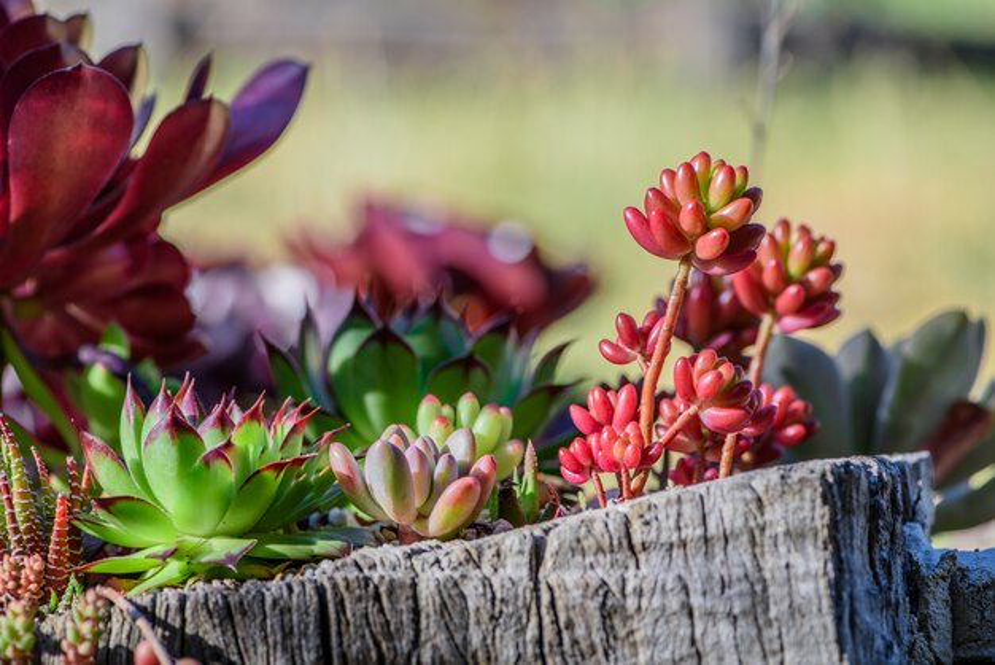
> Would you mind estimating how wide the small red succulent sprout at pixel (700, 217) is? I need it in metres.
0.028 m.
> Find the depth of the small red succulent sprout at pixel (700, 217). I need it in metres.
0.414 m.
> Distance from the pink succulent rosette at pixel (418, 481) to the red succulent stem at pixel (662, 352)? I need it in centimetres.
5.7 cm.
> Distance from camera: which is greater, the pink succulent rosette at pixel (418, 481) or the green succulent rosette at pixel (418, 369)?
The green succulent rosette.
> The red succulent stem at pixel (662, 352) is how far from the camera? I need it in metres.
0.424 m.
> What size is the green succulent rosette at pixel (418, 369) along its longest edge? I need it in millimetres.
74 mm.
